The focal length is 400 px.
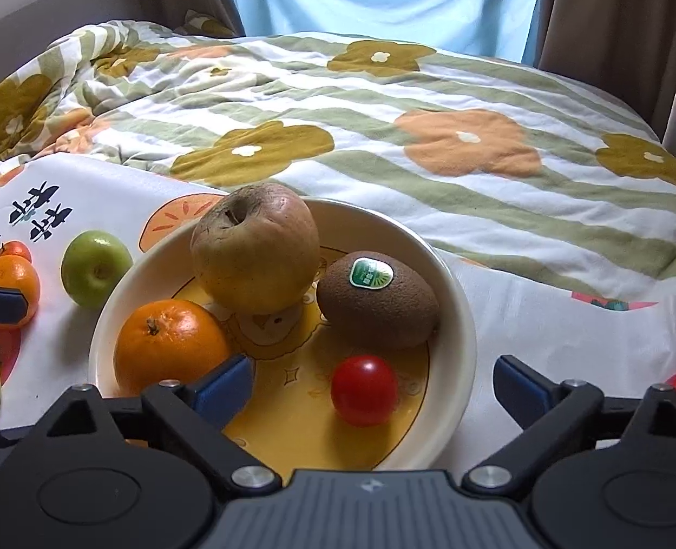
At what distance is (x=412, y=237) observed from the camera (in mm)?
228

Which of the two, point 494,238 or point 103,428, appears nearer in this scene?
point 103,428

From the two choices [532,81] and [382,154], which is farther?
[532,81]

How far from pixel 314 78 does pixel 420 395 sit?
94.6 centimetres

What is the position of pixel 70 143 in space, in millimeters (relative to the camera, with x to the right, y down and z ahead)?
(-716, -335, 854)

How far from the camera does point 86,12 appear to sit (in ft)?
3.621

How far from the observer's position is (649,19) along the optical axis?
2.468 feet

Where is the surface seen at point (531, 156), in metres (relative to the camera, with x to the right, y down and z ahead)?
(0.357, -0.219, 0.667)

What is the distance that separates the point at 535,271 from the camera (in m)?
0.476

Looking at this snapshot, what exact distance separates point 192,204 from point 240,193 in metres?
0.128

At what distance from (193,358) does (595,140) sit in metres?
0.876

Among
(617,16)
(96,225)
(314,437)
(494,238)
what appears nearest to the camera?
(314,437)

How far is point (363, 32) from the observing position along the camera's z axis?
135.0 centimetres

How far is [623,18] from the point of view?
31.59 inches

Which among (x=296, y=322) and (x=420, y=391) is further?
(x=296, y=322)

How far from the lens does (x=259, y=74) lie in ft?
3.214

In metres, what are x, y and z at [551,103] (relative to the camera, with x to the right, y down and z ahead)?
(0.503, -0.410, 0.803)

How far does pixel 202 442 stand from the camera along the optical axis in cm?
6.8

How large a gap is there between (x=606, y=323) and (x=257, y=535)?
24.7 centimetres

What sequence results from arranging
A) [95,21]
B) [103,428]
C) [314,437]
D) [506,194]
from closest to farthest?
[103,428] → [314,437] → [506,194] → [95,21]

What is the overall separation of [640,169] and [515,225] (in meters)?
0.363

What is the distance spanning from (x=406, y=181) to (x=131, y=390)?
1.783 ft

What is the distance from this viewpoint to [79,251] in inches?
8.83
